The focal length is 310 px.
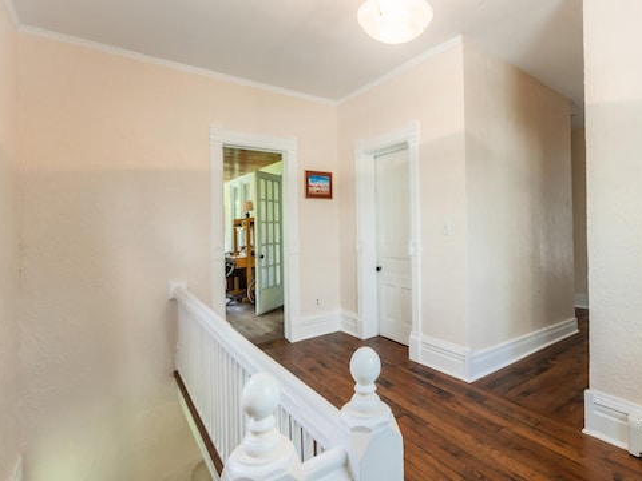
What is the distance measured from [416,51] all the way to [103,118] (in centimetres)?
254

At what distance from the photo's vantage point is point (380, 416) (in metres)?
0.69

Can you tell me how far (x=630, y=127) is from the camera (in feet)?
5.11

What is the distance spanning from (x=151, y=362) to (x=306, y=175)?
2.24 meters

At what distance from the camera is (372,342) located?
3.24 meters

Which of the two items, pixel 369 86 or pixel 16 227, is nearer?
pixel 16 227

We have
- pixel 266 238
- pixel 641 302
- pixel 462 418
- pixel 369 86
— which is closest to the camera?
pixel 641 302

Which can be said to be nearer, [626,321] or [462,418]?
[626,321]

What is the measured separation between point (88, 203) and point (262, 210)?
222 cm

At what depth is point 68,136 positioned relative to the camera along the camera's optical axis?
241 centimetres

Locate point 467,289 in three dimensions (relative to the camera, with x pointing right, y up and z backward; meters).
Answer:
(1.14, -0.38, -2.37)

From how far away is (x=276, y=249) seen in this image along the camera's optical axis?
4620 mm

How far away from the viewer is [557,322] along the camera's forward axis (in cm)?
307

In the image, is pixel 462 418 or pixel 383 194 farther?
pixel 383 194

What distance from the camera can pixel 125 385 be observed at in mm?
2554

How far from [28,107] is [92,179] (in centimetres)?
58

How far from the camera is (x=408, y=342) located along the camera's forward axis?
120 inches

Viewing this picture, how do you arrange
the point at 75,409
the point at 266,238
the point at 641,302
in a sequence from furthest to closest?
the point at 266,238 > the point at 75,409 > the point at 641,302

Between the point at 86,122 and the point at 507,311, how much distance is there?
3699 millimetres

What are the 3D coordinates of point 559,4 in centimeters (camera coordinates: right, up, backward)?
(156, 154, -196)

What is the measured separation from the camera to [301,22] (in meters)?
2.21

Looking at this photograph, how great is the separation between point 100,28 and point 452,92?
2617mm

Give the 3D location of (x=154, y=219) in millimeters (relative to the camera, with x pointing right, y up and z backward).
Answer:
(-1362, 171, -2680)
